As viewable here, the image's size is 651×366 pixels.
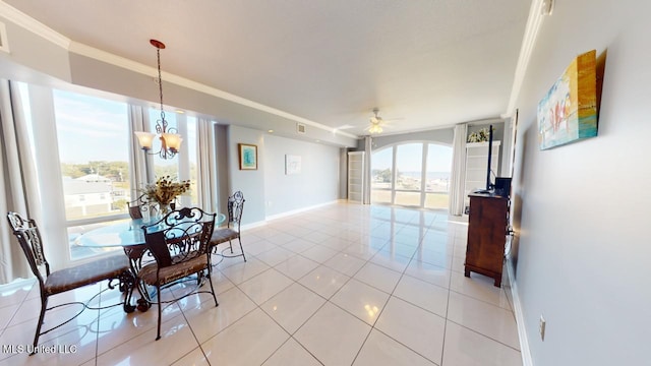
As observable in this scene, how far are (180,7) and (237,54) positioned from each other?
0.66 m

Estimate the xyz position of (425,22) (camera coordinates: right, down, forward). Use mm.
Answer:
(905, -1447, 1768)

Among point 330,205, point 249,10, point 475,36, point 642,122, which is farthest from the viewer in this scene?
point 330,205

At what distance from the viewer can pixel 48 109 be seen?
2.52m

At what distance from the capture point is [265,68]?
8.33ft

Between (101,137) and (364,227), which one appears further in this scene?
(364,227)

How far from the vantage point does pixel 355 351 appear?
1.52m

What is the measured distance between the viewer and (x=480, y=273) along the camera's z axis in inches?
96.0

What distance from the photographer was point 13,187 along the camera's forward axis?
229 cm

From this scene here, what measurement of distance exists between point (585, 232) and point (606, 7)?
0.89 meters

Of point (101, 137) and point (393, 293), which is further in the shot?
point (101, 137)

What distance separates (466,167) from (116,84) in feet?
22.9

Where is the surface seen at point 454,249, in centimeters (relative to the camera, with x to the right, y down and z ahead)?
(218, 113, 331)

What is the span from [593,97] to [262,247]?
3718 millimetres

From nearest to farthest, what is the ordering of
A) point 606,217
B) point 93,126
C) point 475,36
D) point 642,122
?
point 642,122
point 606,217
point 475,36
point 93,126

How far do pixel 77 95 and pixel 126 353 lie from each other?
337cm

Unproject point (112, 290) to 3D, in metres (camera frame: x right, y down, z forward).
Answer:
(-2.50, 1.26, 2.30)

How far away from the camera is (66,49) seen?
6.75 feet

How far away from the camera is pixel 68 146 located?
268cm

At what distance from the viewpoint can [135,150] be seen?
10.1 feet

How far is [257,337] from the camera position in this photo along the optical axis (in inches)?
65.1

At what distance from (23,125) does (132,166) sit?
102cm

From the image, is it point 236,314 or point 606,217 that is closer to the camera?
point 606,217
